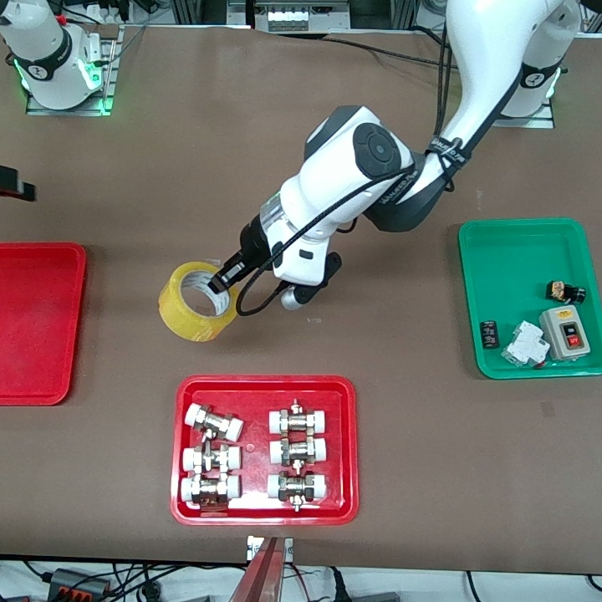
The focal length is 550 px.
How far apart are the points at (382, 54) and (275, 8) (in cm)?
108.2
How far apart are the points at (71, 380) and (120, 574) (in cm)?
36.2
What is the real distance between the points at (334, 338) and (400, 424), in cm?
20.8
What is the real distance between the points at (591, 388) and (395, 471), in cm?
41.9
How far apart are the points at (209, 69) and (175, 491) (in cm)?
94.9
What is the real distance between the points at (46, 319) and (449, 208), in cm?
87.9
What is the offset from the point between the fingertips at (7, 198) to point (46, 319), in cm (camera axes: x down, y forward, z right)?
17.3, 38.0, -11.3
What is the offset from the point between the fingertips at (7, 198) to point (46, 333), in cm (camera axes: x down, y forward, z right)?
20.0, 37.2, -10.9
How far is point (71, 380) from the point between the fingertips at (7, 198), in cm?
44.1
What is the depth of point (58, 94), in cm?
123.6
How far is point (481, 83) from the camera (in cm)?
64.6
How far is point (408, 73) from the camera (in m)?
1.304
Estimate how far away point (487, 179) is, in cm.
120.4
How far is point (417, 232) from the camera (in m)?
1.168
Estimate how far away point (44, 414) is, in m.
1.044
